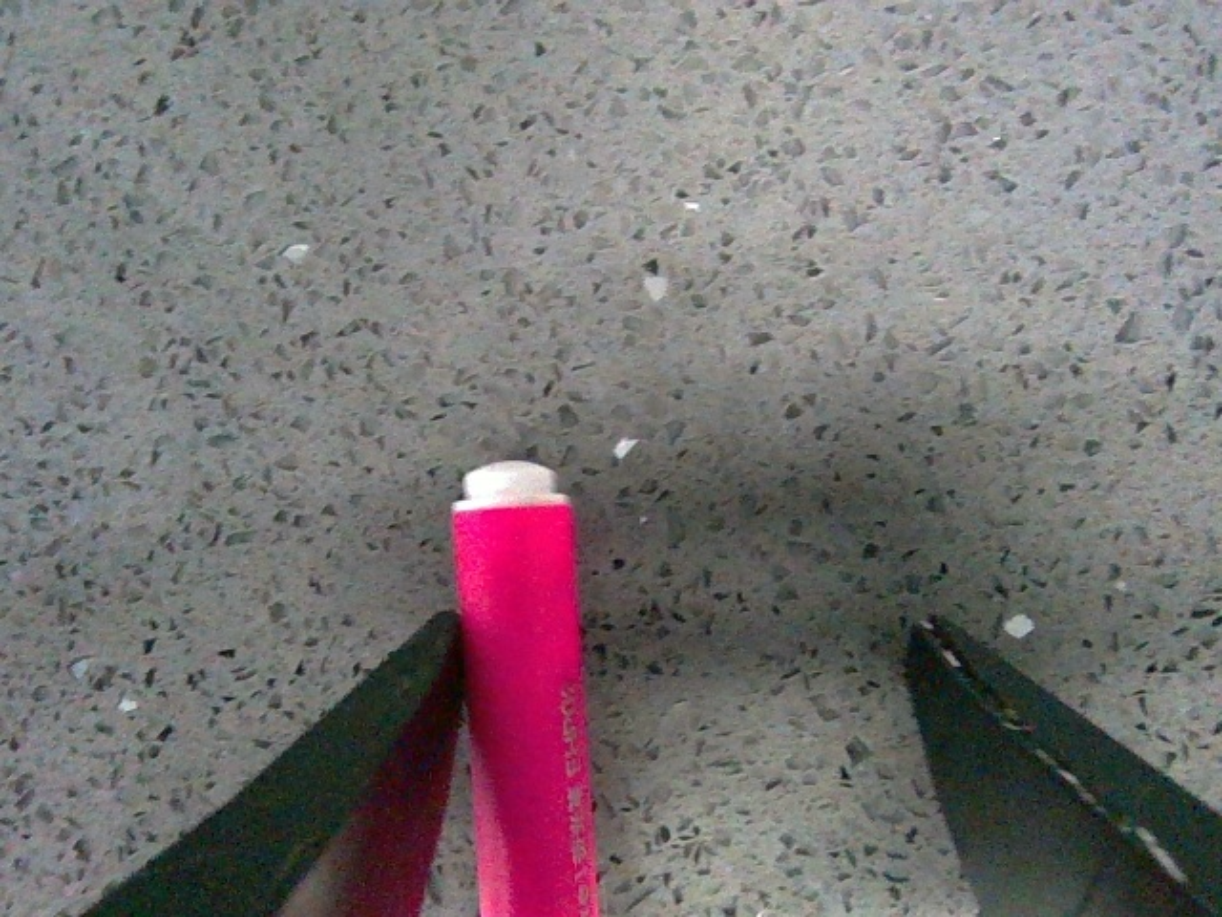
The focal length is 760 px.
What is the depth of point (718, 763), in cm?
10.3
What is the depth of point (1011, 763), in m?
0.076
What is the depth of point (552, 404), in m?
0.108
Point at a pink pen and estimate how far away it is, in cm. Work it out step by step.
Location: (516, 545)
Edges: (467, 694), (583, 687)
Size in the image = √((583 - 467)² + (694 - 687)²) = 116 px
Physical size ≈ 1.4 cm
Distance from the camera = focal length × physical size / size in the image = 760 × 1.4 / 116 = 9.2 cm
